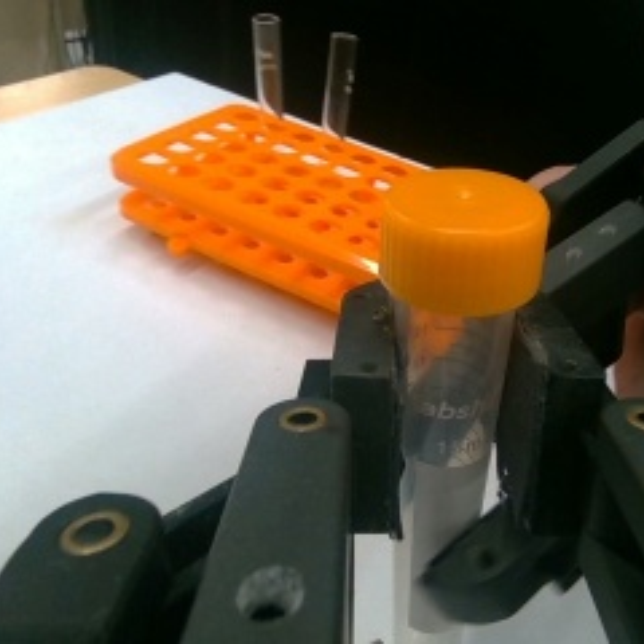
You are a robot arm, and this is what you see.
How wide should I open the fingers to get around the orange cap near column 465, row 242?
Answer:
Approximately 2.2 centimeters.
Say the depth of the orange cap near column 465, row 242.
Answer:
Depth: 7.6 centimeters.
